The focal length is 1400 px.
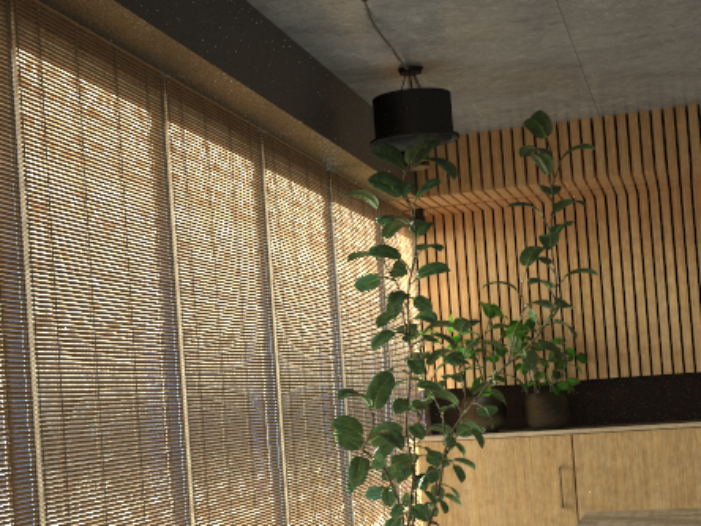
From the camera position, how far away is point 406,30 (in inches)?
294

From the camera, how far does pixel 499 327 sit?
11225 millimetres

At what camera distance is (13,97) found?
15.3ft

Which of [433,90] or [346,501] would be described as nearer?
[433,90]

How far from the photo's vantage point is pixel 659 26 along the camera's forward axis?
7.89 metres

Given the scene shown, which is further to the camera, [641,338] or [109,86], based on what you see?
[641,338]

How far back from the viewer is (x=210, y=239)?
21.5 feet

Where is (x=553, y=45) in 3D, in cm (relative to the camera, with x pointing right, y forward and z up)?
(111, 809, 120)

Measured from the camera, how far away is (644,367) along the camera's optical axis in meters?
11.2

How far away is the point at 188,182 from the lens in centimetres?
633

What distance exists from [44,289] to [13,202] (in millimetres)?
342

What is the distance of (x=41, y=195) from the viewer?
4806 mm

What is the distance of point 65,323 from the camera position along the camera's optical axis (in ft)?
16.0

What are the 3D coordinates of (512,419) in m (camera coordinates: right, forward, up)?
(1.31, 11.61, -1.28)

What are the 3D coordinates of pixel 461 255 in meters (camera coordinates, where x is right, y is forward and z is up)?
(0.89, 11.61, 0.06)

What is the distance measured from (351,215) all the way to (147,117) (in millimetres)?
3708

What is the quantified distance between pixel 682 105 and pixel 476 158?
1.46 m

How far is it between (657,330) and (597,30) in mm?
3940

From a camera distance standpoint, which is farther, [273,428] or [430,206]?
[430,206]

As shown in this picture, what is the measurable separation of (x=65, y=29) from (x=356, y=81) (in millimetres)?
3545

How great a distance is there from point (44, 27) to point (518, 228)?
700cm

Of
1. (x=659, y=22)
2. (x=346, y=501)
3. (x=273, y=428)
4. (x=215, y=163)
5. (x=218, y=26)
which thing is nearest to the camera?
(x=218, y=26)

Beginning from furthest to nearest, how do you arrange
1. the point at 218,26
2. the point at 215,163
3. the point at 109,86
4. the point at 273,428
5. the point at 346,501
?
the point at 346,501 > the point at 273,428 > the point at 215,163 > the point at 218,26 > the point at 109,86
